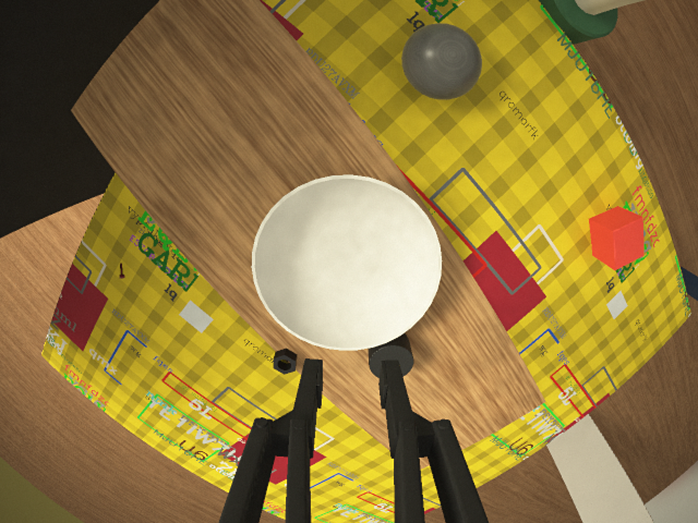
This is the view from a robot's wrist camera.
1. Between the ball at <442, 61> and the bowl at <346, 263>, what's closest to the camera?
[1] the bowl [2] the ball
2
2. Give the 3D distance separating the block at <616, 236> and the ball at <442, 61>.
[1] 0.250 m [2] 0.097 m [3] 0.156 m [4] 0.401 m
1
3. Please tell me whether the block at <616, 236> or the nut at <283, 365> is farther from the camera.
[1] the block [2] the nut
2
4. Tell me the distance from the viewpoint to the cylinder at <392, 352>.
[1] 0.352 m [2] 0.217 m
1
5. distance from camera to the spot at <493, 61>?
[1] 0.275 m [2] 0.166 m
1
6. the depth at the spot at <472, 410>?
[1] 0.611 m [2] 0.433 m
2
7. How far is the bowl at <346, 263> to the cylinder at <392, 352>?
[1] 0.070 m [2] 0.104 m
2
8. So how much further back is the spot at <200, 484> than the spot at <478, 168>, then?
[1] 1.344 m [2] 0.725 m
1
